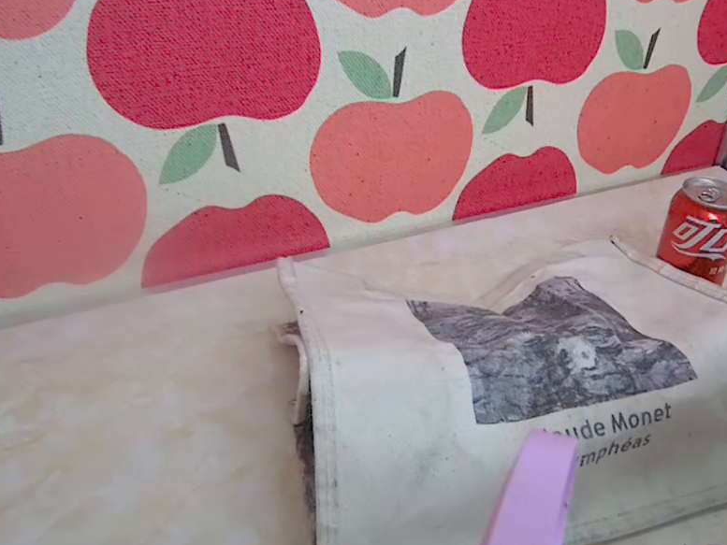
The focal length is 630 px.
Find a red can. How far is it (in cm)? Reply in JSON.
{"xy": [704, 223], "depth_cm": 54.5}
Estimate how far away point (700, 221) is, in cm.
54.7
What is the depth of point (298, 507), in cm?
41.2
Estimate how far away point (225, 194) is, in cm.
60.1
